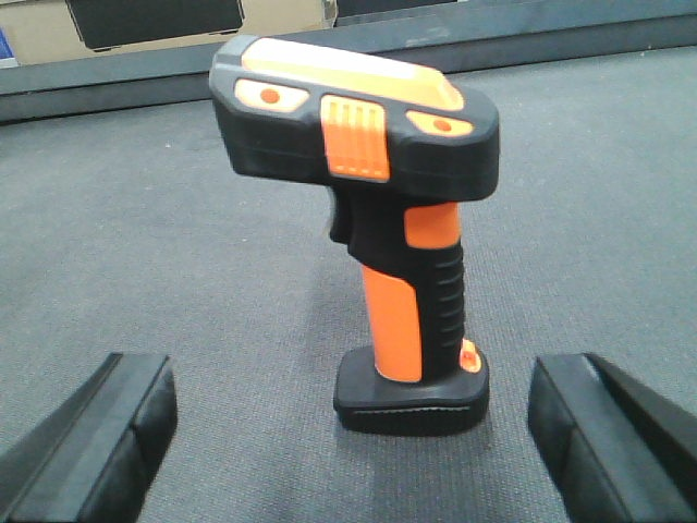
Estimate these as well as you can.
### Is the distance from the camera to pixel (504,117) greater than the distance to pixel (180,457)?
yes

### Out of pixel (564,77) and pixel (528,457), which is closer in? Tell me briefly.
Pixel (564,77) and pixel (528,457) differ in depth, and the closer of them is pixel (528,457).

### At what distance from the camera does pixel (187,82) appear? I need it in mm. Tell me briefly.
From where the picture was taken, pixel (187,82) is about 771 mm away.

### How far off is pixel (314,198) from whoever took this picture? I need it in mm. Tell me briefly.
The estimated depth of pixel (314,198) from the camera is 500 mm.

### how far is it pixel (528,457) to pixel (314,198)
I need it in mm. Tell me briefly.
Measured in 3D, the distance from pixel (528,457) to pixel (314,198) is 306 mm.

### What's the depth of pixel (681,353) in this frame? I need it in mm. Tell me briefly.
From where the picture was taken, pixel (681,353) is about 297 mm away.

